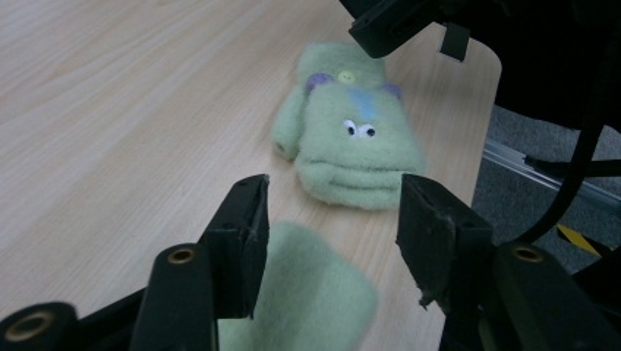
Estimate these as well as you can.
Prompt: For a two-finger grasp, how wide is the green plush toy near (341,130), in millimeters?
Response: ~88 millimeters

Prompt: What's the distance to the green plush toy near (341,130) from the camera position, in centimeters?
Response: ~16.7 centimeters

